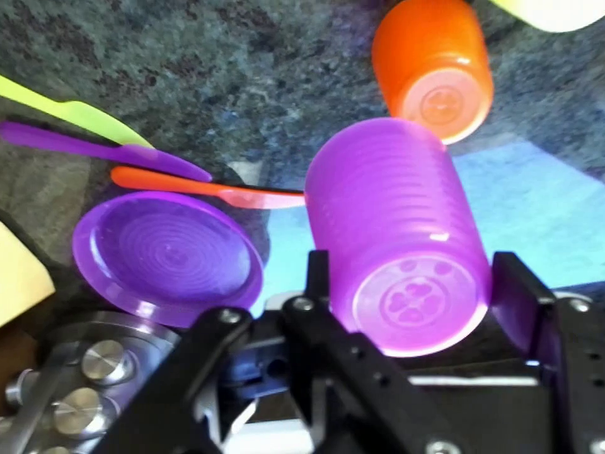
Question: When rendering a z-buffer whose values increase with distance from the camera, which has the larger value, the orange cup @ (x=428, y=48) or the purple cup @ (x=392, y=222)?
Answer: the orange cup

Question: Does the right side of the frame lie nearer to the purple plate @ (x=167, y=259) than the left side does?
Answer: no

Question: If the purple plate @ (x=167, y=259) were knocked straight sideways toward the farther of the photo's left and right edges, which edge would it head for, right or left?
Answer: right

Question: Compared with the right side of the image, does the left side show more or less of the orange cup @ (x=428, y=48)?
Answer: less

Question: Rotate this image 180 degrees: would the orange cup @ (x=428, y=48) then appear higher than the purple cup @ (x=392, y=222)?
Answer: no

